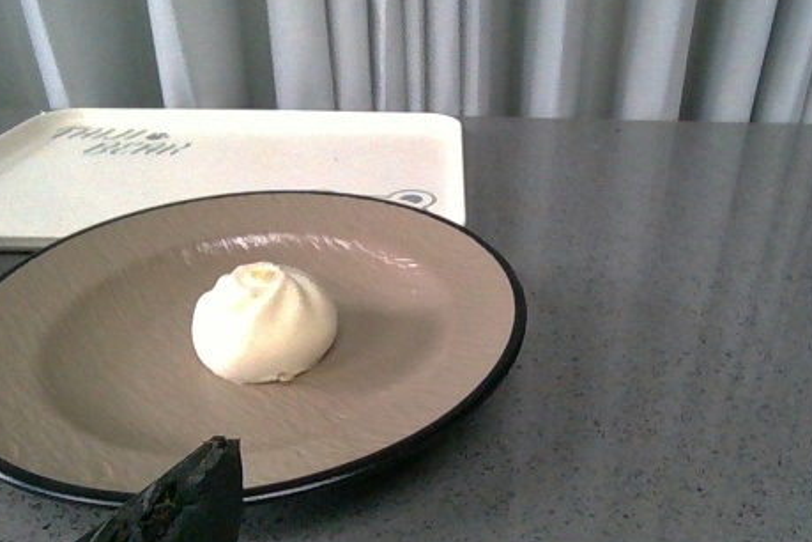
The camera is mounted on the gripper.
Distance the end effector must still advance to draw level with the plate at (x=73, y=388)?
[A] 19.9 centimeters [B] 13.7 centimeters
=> B
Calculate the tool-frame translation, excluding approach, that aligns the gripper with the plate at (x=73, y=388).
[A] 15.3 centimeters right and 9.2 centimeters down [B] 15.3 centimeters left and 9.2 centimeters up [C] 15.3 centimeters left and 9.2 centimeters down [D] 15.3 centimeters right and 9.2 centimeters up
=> C
